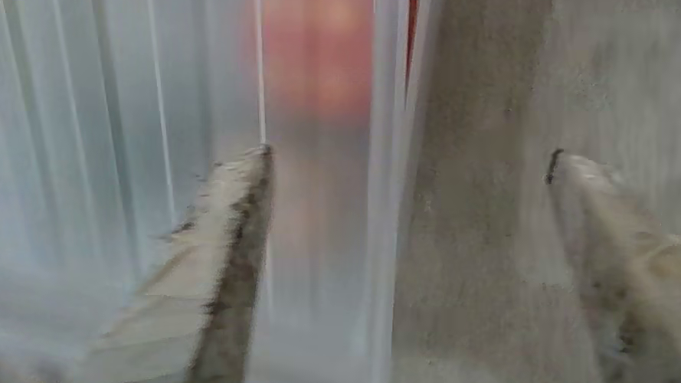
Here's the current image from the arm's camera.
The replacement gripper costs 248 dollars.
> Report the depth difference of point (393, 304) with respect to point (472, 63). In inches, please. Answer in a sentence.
Point (393, 304) sits 1.9 in further back.
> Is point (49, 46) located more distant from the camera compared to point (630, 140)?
Yes
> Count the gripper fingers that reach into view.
Two fingers.
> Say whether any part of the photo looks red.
Yes, it does.
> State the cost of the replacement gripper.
The replacement gripper costs 248 dollars.
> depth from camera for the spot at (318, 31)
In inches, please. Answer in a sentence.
Its depth is about 8.3 in.
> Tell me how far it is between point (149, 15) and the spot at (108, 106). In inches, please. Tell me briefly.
Roughly 2.2 in.
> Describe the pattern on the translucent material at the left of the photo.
It has straight, roughly vertical lines running along it.
